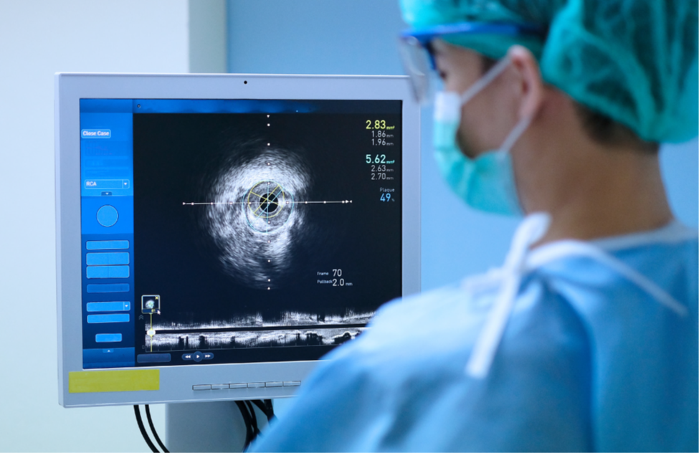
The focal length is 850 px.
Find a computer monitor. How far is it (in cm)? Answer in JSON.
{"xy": [227, 229], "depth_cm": 108.9}
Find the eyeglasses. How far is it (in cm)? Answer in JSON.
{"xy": [426, 56], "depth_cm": 74.3}
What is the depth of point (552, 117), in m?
0.682
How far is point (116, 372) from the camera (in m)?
1.070
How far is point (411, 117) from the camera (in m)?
1.121
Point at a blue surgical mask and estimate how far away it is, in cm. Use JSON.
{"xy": [479, 170], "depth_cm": 72.4}
